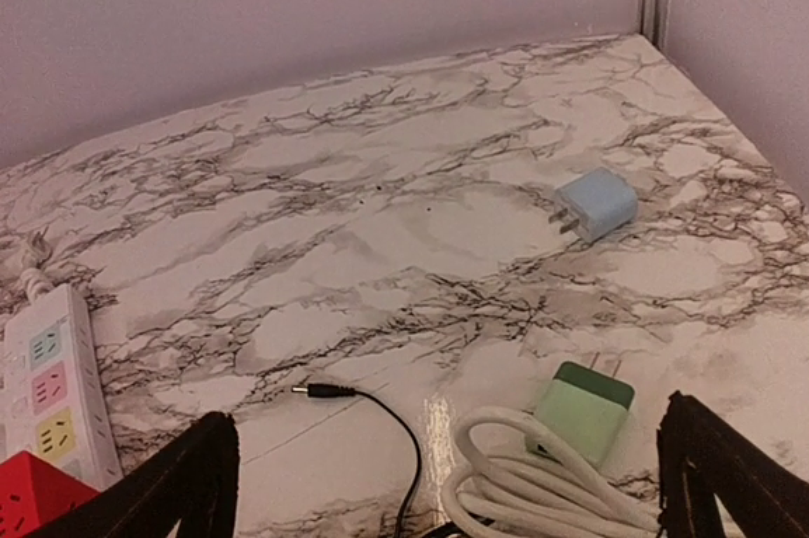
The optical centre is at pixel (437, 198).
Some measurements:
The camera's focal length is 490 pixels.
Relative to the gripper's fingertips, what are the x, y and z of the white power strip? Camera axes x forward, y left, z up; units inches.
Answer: 4.8, 9.3, -3.4
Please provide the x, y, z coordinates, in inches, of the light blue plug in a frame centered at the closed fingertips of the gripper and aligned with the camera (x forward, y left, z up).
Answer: 8.4, -4.1, 1.9
